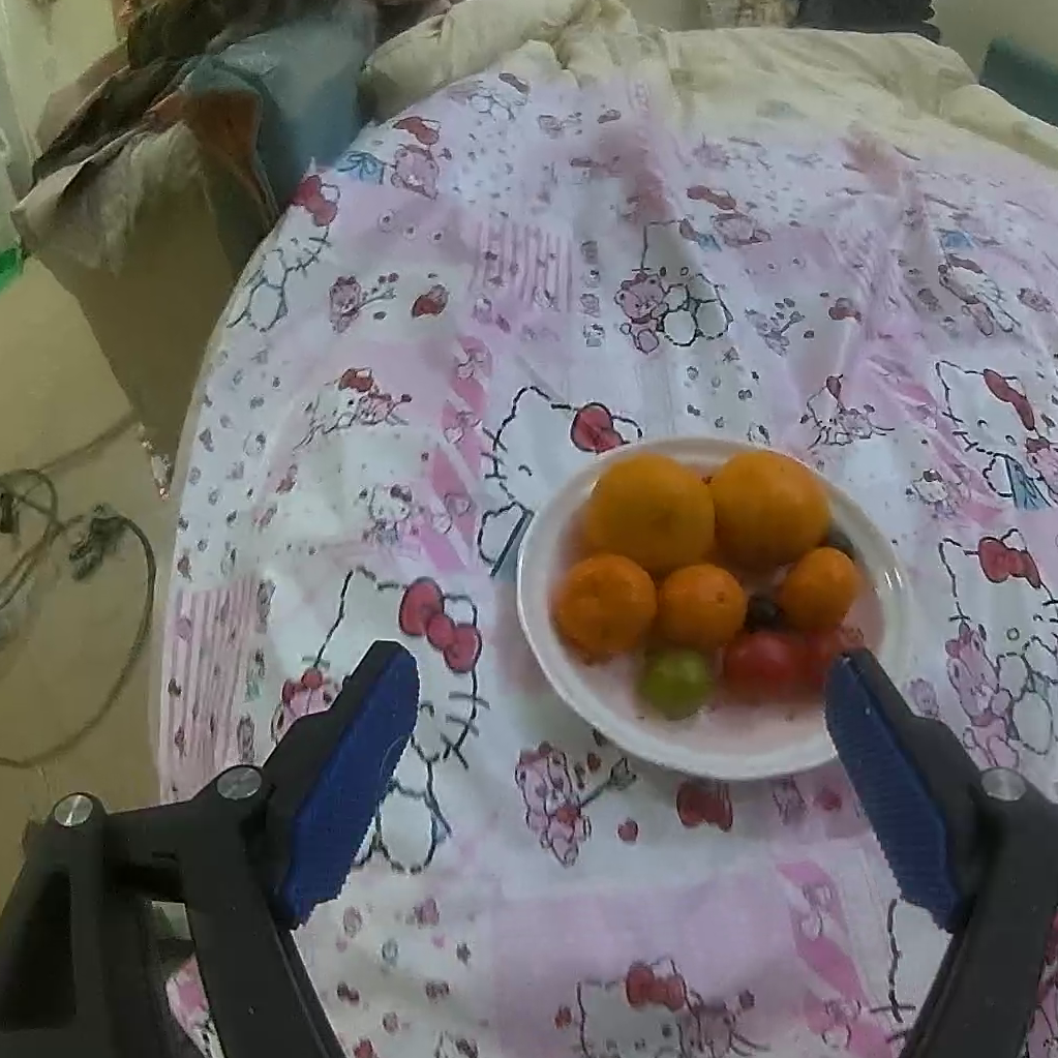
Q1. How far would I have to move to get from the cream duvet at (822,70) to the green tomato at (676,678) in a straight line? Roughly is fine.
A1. 1.25 m

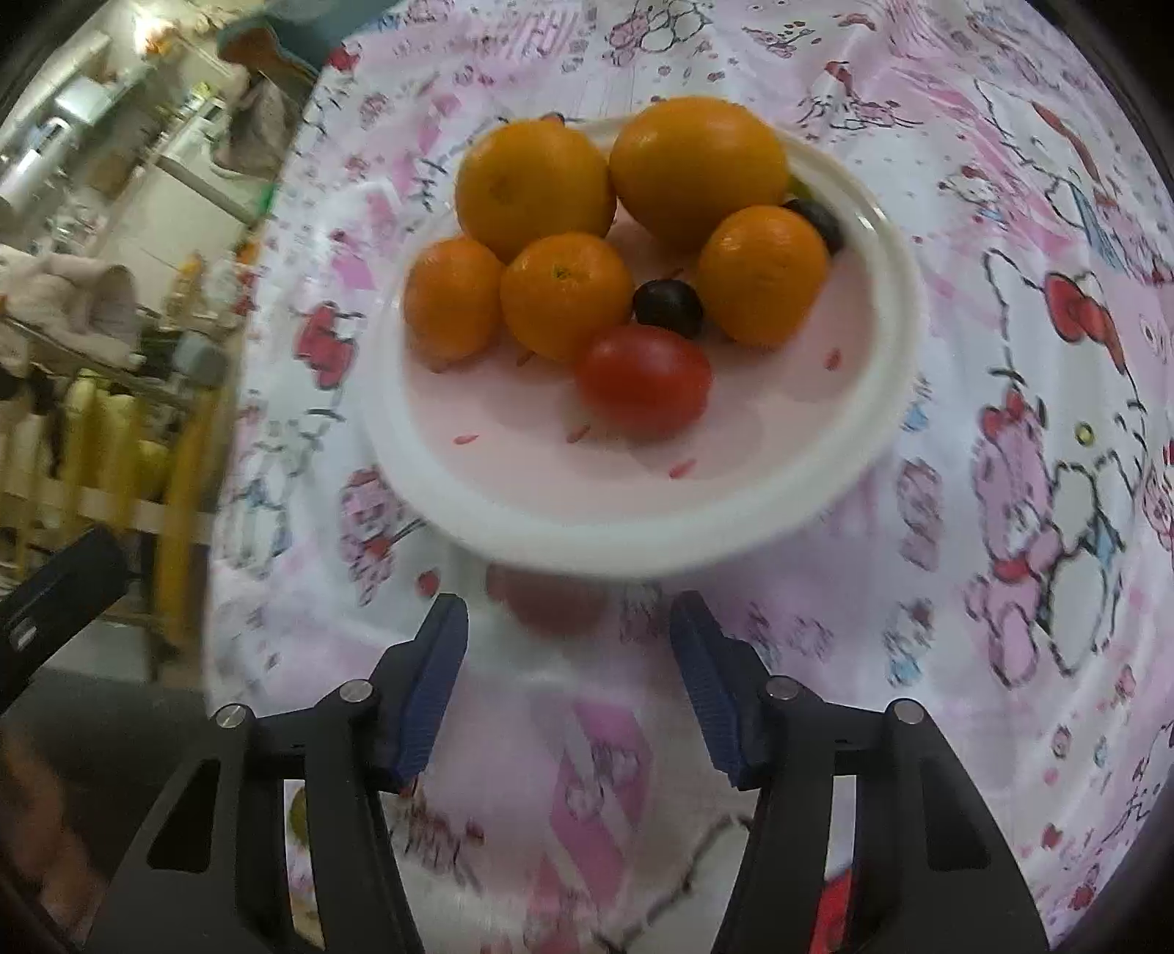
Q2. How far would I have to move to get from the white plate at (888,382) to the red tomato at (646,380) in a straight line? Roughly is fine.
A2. 0.07 m

